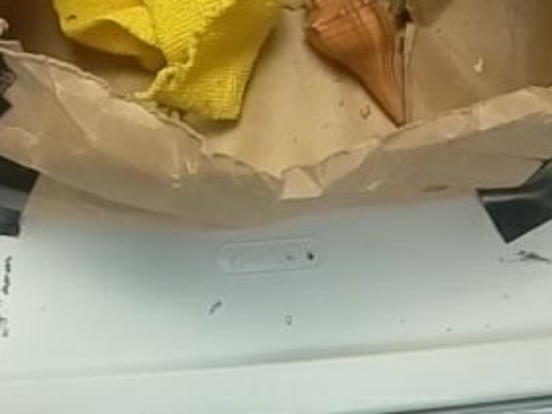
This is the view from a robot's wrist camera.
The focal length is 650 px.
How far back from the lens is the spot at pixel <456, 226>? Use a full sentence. The picture puts the spot at pixel <456, 226> at a depth of 11.6 in.
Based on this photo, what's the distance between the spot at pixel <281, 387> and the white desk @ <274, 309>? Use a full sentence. The 3D distance between the spot at pixel <281, 387> and the white desk @ <274, 309> comes to 1.3 in.
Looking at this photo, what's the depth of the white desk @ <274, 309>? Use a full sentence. The depth of the white desk @ <274, 309> is 11.1 in.
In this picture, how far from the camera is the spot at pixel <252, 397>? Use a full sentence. Judging by eye, the spot at pixel <252, 397> is 10.8 in from the camera.
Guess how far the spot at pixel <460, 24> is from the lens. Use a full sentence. Along the camera's viewing axis, the spot at pixel <460, 24> is 12.2 in out.
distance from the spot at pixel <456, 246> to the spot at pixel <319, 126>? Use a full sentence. In the real scene, the spot at pixel <456, 246> and the spot at pixel <319, 126> are separated by 3.2 in, point to point.
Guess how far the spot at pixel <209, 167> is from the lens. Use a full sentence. Seen from the camera, the spot at pixel <209, 167> lies at a depth of 6.7 in.
